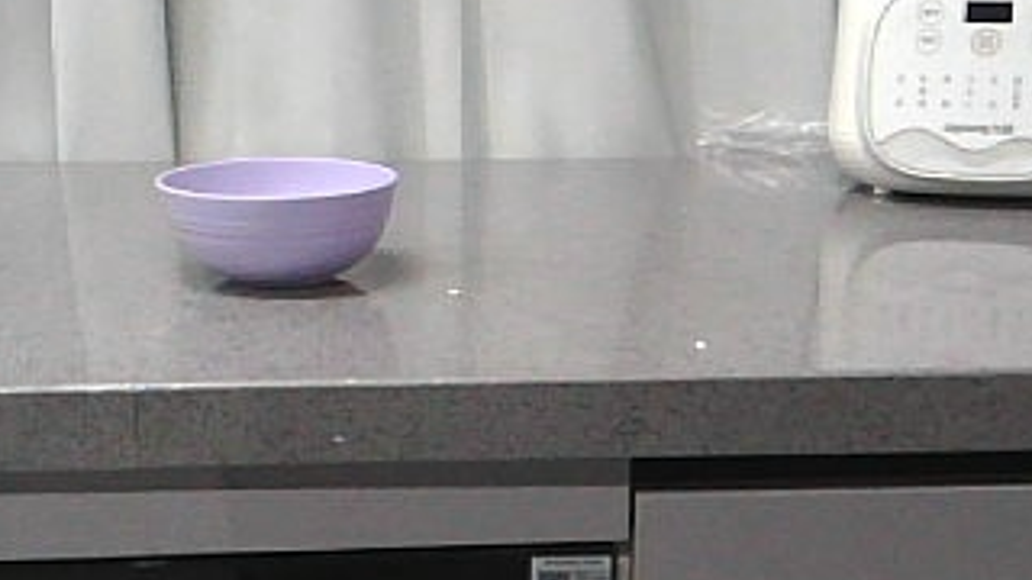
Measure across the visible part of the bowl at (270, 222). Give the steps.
Real size ≈ 11.4 cm
Edges: (172, 222), (385, 222)
Size in pixels = 385 − 172 = 213 px
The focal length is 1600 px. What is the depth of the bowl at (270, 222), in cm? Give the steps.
Depth = focal length × real size / size in pixels = 1600 × 11.4 / 213 = 85.6 cm
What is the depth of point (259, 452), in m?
0.721
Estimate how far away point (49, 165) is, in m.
1.283
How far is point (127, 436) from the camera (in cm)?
71.4
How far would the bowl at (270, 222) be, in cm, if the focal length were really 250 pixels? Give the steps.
Depth = focal length × real size / size in pixels = 250 × 11.4 / 213 = 13.4 cm
